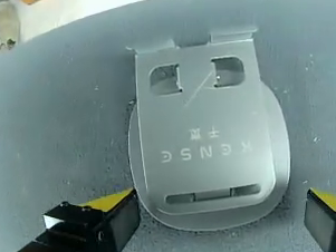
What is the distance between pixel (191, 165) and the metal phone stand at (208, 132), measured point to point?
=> I get 1.7 cm.
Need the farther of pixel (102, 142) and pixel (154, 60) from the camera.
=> Pixel (102, 142) is further away.
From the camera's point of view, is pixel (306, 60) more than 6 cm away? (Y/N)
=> Y
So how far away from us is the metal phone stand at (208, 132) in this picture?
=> That's 10.5 cm.
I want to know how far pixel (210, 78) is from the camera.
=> That's 10.7 cm.
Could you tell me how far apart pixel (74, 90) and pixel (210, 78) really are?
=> Just about 9.1 cm.
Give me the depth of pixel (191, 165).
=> I'd estimate 10.4 cm.
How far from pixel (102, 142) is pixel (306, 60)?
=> I get 13.0 cm.
